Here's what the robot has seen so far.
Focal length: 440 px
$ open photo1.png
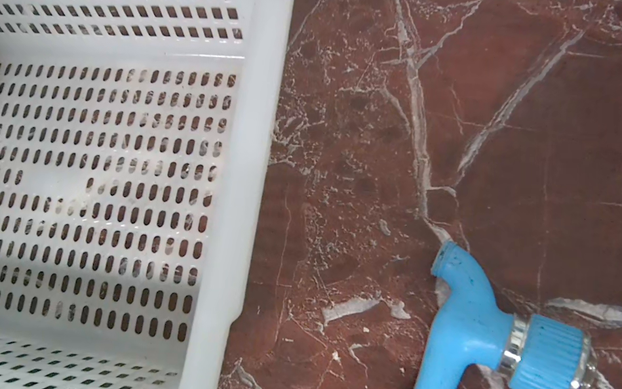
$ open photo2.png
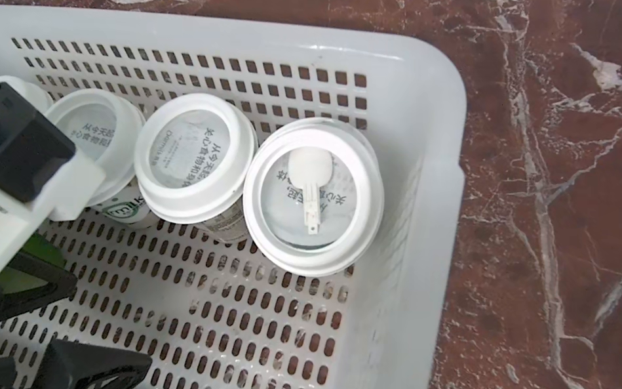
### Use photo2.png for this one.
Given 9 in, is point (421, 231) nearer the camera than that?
yep

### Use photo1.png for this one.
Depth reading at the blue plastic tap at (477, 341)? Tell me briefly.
The distance between the lens and the blue plastic tap at (477, 341) is 8.5 in.

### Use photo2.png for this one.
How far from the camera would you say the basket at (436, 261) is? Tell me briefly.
From the lens, the basket at (436, 261) is about 6.9 in away.

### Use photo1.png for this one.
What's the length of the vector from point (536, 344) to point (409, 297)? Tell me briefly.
Measured in 3D, the distance from point (536, 344) to point (409, 297) is 2.7 in.

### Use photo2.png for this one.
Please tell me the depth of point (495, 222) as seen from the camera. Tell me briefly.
The camera is separated from point (495, 222) by 11.2 in.

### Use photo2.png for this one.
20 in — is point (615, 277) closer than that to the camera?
yep

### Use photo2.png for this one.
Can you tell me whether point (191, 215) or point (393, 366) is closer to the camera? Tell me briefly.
Weighing point (191, 215) against point (393, 366) for camera distance, the nearer is point (393, 366).

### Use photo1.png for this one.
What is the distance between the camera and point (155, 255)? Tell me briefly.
Point (155, 255) is at a depth of 10.8 in.

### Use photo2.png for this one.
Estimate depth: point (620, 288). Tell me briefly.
In camera coordinates, point (620, 288) has a depth of 10.1 in.

